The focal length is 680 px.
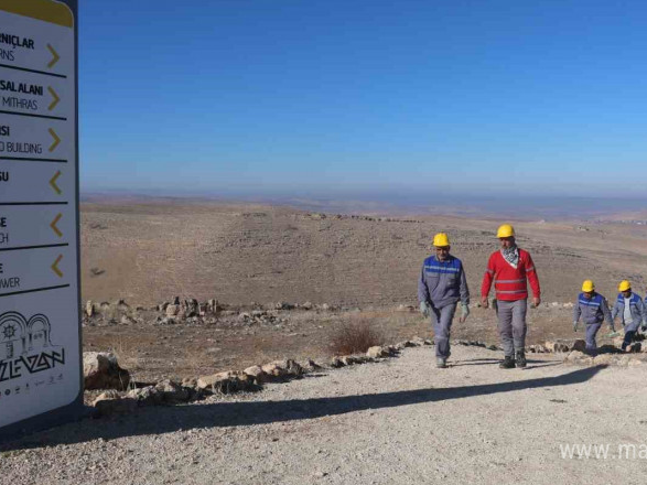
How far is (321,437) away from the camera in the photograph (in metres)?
5.88

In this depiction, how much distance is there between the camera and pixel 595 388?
7830mm

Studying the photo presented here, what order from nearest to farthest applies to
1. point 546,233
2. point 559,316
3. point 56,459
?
point 56,459, point 559,316, point 546,233

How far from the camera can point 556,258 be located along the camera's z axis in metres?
34.7

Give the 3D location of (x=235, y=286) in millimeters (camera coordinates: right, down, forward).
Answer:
(-3283, 1634, 25689)

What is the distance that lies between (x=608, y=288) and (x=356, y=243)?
498 inches

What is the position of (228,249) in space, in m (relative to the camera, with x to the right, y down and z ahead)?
(-4.37, 0.33, 31.84)

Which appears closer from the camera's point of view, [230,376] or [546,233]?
[230,376]

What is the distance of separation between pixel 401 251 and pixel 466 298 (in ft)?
80.3

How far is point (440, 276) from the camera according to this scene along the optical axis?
9.09 m

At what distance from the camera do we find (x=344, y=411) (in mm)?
6778

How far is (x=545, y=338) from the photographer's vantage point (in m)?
16.8

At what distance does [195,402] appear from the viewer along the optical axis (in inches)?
273

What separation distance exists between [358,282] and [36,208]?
71.4 ft

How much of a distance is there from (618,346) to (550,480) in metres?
11.1

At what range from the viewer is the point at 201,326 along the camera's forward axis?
667 inches

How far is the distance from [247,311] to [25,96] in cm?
1505

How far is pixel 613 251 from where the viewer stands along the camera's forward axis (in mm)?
43155

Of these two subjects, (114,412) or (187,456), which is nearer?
(187,456)

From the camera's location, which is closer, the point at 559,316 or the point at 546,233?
the point at 559,316

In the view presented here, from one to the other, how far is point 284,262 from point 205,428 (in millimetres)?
24049

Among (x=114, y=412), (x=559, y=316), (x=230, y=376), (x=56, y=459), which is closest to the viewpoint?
(x=56, y=459)

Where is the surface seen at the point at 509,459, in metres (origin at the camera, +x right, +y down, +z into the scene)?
(1.48, 1.73, 5.31)
